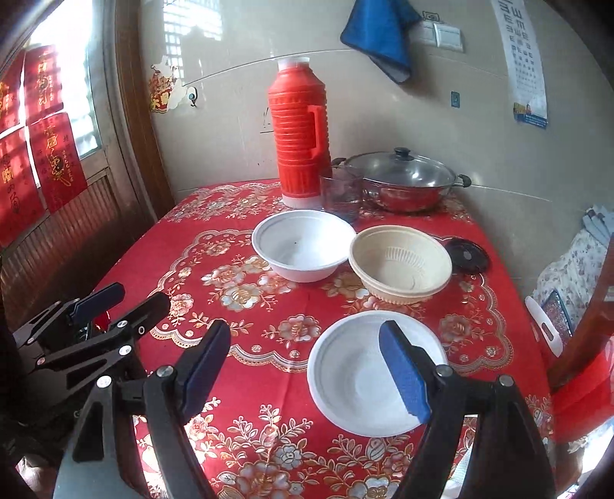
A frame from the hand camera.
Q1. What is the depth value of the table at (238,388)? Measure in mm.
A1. Looks like 225 mm.

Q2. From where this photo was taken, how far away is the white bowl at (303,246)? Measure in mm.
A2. Roughly 401 mm.

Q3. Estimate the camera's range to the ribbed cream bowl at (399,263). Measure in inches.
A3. Close to 13.6 in.

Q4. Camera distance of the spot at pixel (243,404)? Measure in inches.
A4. 8.3 in.

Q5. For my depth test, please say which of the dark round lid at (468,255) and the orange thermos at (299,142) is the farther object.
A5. The orange thermos is deeper.

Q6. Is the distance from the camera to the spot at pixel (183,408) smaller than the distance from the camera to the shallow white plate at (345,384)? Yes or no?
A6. yes

